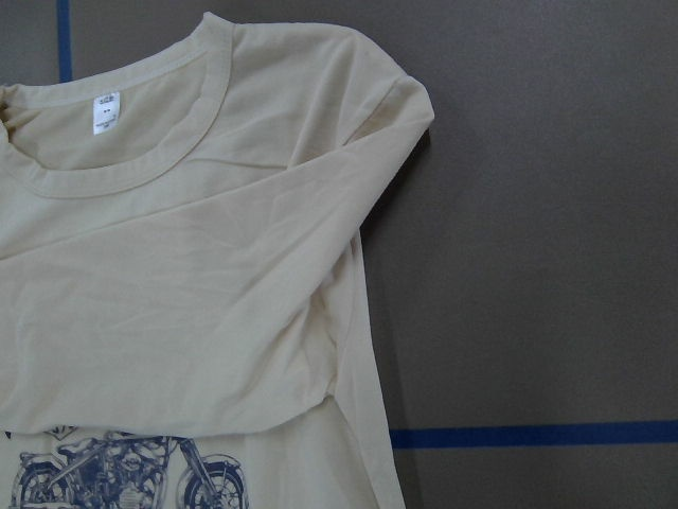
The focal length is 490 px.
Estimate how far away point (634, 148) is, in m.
0.23
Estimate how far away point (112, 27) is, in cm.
31.9
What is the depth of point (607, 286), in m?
0.23
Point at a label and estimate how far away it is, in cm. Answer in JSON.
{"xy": [107, 105], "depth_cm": 31.5}
